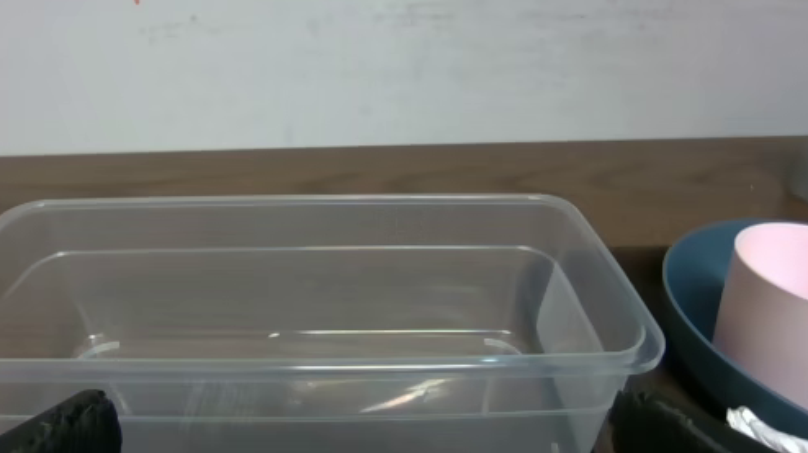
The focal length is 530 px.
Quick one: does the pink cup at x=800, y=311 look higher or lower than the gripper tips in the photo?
In the photo, the pink cup at x=800, y=311 appears higher than the gripper tips.
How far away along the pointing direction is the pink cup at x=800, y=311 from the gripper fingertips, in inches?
Still 5.0 inches.
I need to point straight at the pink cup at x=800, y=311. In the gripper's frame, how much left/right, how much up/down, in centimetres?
It's 19.9 centimetres to the right and 6.7 centimetres down in the gripper's frame.
